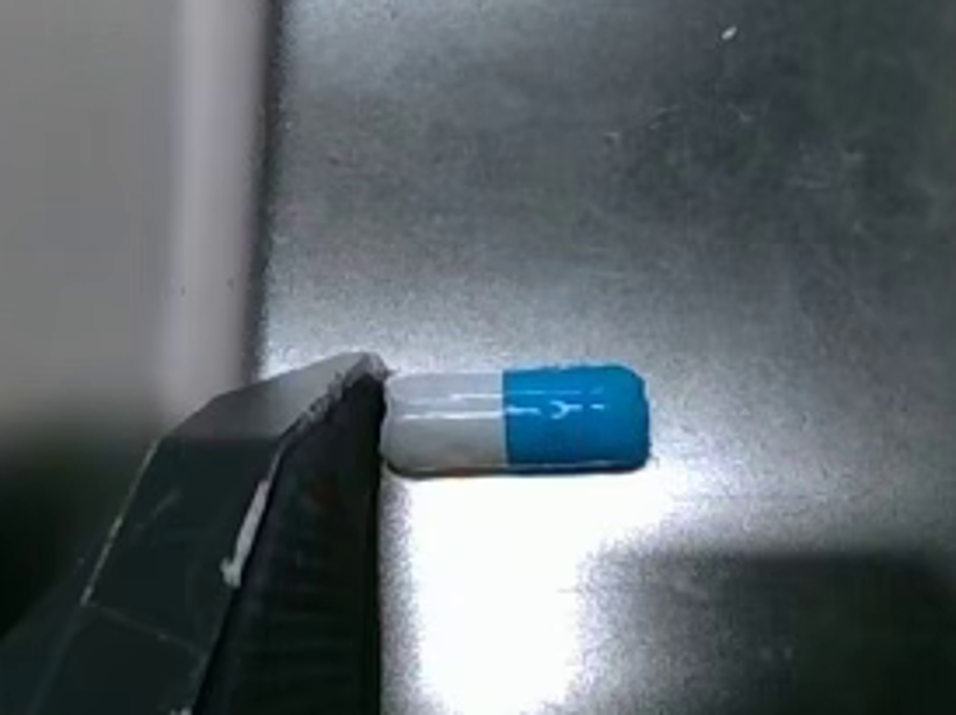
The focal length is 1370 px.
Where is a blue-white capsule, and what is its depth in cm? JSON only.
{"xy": [570, 420], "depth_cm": 9.9}
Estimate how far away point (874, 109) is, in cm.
10.9
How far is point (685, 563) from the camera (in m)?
0.099
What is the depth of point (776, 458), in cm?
10.1
